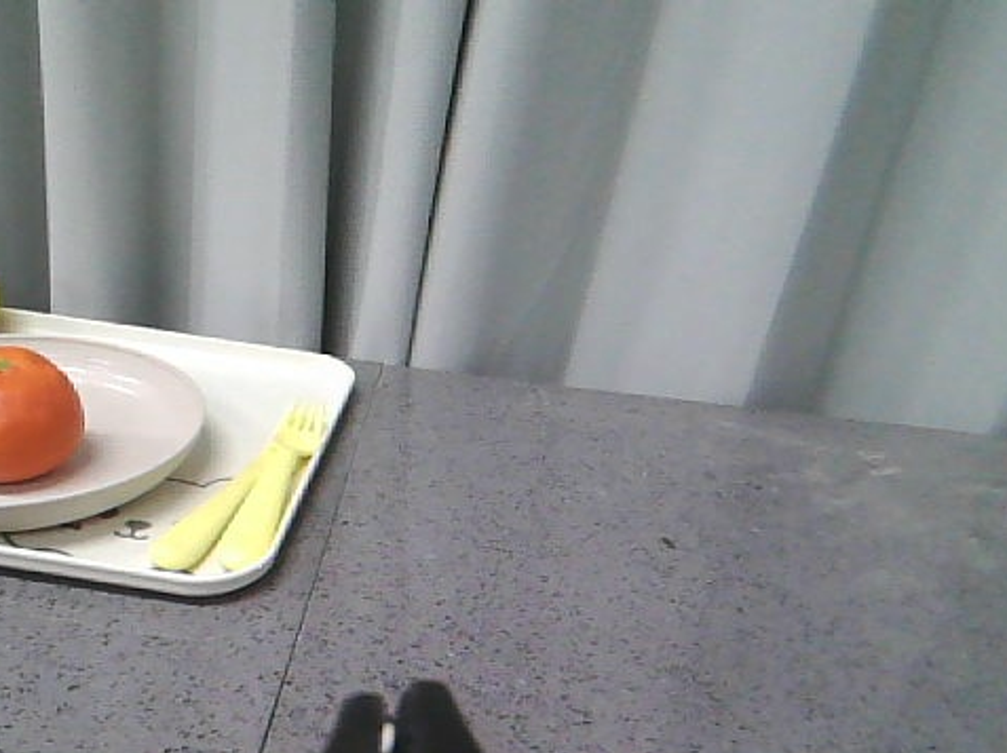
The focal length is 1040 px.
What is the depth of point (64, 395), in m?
0.497
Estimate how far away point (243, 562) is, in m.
0.455
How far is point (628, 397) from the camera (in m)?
0.677
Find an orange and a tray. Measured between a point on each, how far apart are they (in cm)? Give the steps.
Orange: at (3, 410), depth ≈ 47.3 cm
Tray: at (248, 380), depth ≈ 64.2 cm
Gap across the image ≈ 9.3 cm
Depth gap = 64.2 − 47.3 = 16.9 cm
Total distance = √(gap across the image² + depth gap²) = √(9.3² + 16.9²) = 19.3 cm
